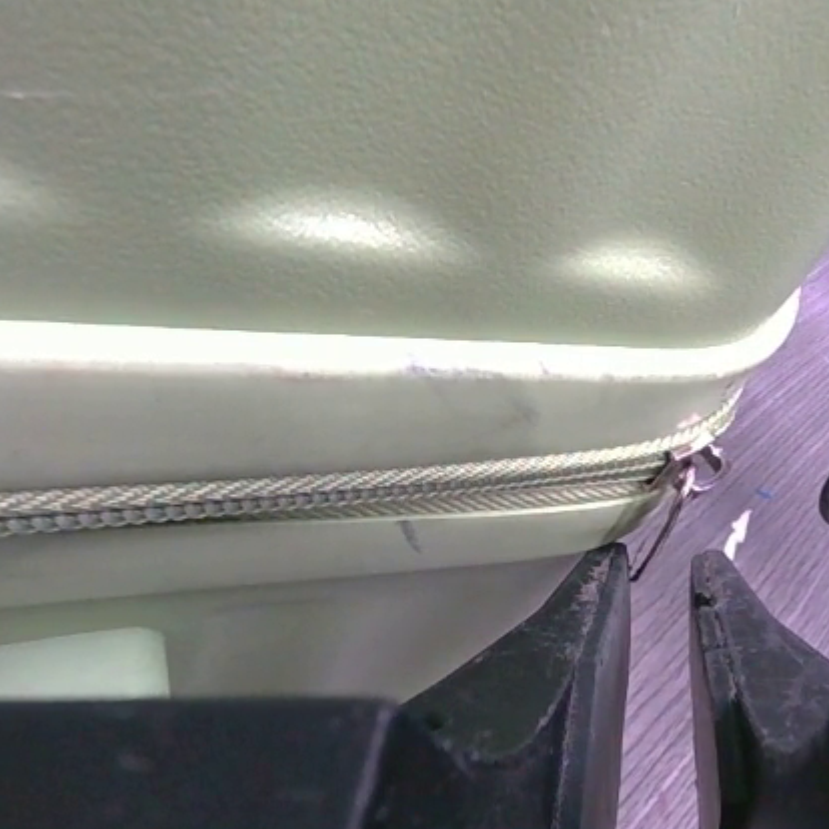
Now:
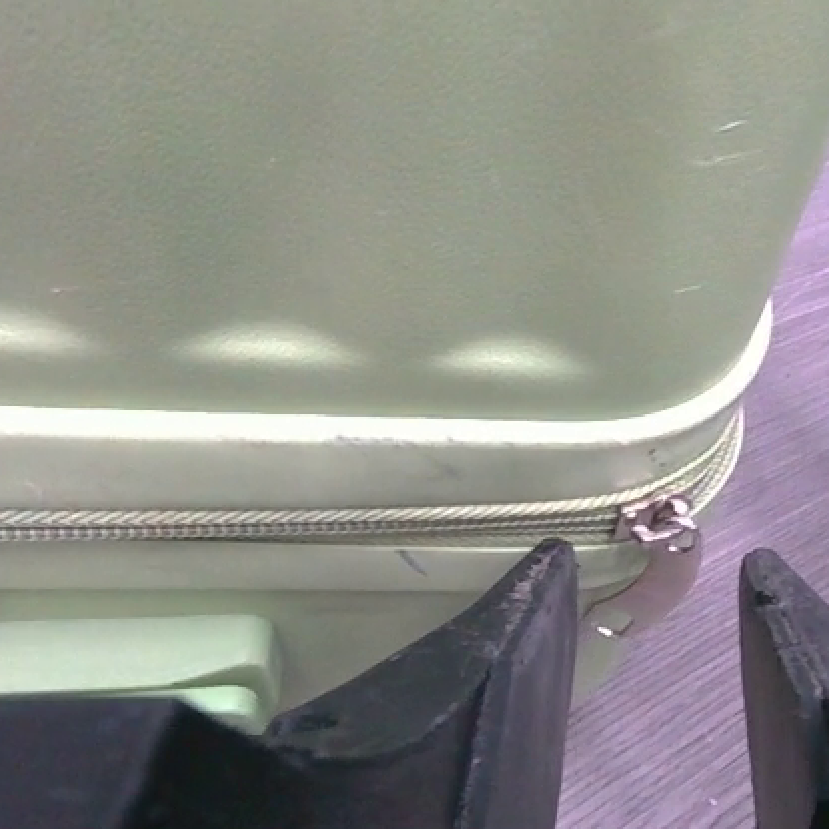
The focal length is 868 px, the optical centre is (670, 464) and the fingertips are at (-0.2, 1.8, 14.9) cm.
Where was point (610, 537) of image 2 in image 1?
[648, 487]
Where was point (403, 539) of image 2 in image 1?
[423, 507]
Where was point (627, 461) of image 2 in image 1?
[703, 399]
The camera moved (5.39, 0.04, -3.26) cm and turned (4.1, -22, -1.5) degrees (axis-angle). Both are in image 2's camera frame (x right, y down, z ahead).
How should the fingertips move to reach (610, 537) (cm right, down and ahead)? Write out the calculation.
Match in image 1: (648, 487)
Lens distortion: small
Without the rotation = (648, 487) rotated by (-4.1, 22, 1.5) degrees = (995, 558)
Disparity in x = 995 - 610 = 385 px
Pixels from centre = 995 - 670 = 325 px
Depth = (focal length * move right - pixels from centre * move ahead) / disparity = (868 * 5.39 - 325 * (-3.26)) / 385 = (4678.52 - (-1059.5)) / 385 = 5738.02 / 385 = 14.9 cm
Right of the camera = (x - centre x) * depth / focal length = (610 - 670) * 14.9 / 868 = -1.0 cm
Down from the camera = (y - centre y) * depth / focal length = (537 - 464) * 14.9 / 868 = 1.3 cm
Offset = (right, down, depth) - fingertips = (-1.0, 1.3, 14.9) - (-0.2, 1.8, 14.9) = (-0.8, -0.5, 0.0) cm
Between the fingers? yes
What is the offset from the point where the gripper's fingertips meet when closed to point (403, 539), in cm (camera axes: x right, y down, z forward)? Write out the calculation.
Match in image 1: (423, 507)
Lens distortion: small
Without the rotation = (423, 507) rotated by (-4.1, 22, 1.5) degrees = (761, 566)
Disparity in x = 761 - 403 = 358 px
Pixels from centre = 761 - 670 = 91 px
Depth = (focal length * move right - pixels from centre * move ahead) / disparity = (868 * 5.39 - 91 * (-3.26)) / 358 = (4678.52 - (-296.66)) / 358 = 4975.18 / 358 = 13.9 cm
Right of the camera = (x - centre x) * depth / focal length = (403 - 670) * 13.9 / 868 = -4.3 cm
Down from the camera = (y - centre y) * depth / focal length = (539 - 464) * 13.9 / 868 = 1.2 cm
Offset = (right, down, depth) - fingertips = (-4.3, 1.2, 13.9) - (-0.2, 1.8, 14.9) = (-4.1, -0.6, -1.0) cm
Between the fingers? maybe
